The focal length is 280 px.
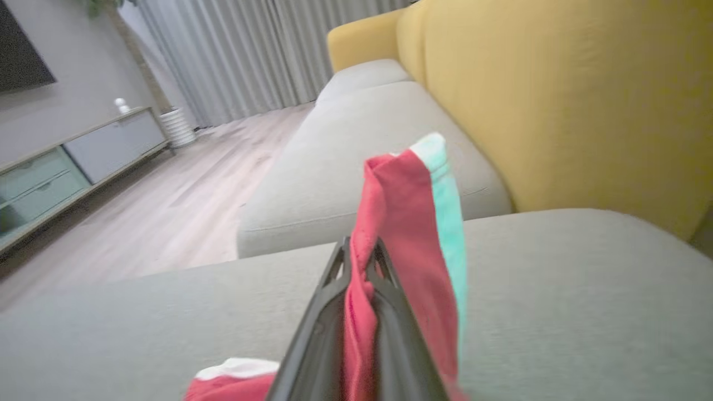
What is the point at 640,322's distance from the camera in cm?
21.1

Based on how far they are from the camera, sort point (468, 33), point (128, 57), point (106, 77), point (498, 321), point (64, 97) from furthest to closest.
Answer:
point (128, 57)
point (106, 77)
point (64, 97)
point (468, 33)
point (498, 321)

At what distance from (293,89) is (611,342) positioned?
147.93 inches

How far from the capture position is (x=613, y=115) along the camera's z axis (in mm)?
347

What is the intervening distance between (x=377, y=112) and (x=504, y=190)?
1.769 ft

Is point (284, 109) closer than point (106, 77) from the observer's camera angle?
No

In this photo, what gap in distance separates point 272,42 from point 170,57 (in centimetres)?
127.4

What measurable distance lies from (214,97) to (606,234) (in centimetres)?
411.4

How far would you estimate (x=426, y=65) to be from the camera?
49.81 inches

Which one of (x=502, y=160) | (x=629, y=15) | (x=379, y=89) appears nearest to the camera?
(x=629, y=15)

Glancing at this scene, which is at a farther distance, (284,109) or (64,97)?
(284,109)

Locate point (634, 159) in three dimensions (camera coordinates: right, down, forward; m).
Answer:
(0.394, -0.090, 0.373)

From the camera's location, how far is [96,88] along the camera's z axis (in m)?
2.37

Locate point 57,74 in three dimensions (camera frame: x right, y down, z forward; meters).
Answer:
(-2.404, -1.193, 2.053)

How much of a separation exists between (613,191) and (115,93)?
3663 mm

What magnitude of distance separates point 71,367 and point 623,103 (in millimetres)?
741

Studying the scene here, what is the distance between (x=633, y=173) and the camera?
385 mm

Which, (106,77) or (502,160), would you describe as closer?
(502,160)

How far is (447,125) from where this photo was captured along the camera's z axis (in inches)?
28.71

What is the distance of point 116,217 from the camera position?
1756 mm

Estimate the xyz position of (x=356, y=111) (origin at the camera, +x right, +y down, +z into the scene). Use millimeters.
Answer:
(0, -394, 968)

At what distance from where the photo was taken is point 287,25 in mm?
3018

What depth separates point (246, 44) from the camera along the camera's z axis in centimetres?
313.7
